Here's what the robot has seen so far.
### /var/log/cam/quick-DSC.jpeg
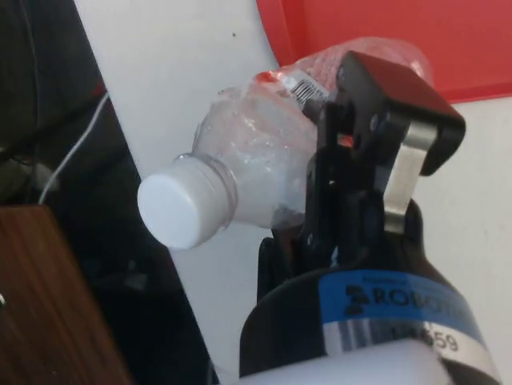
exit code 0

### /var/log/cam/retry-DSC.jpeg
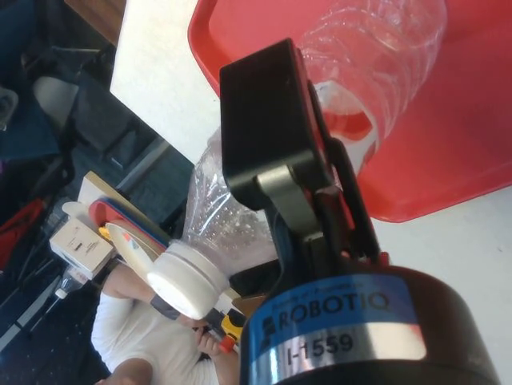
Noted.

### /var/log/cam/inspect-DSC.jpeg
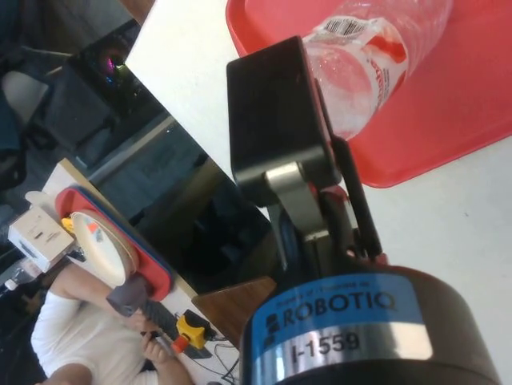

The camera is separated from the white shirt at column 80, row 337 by 178.8 centimeters.
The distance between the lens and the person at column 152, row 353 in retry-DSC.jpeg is 183.1 centimeters.
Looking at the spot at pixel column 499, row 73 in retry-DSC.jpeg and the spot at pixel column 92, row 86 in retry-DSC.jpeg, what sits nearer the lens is the spot at pixel column 499, row 73 in retry-DSC.jpeg.
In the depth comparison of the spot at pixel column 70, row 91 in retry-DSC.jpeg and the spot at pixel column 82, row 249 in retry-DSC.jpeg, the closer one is the spot at pixel column 82, row 249 in retry-DSC.jpeg.
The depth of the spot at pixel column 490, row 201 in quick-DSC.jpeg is 49.5 centimeters.
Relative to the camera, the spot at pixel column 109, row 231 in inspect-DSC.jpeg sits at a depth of 121.8 centimeters.
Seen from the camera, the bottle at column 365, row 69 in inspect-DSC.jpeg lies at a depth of 28.6 centimeters.
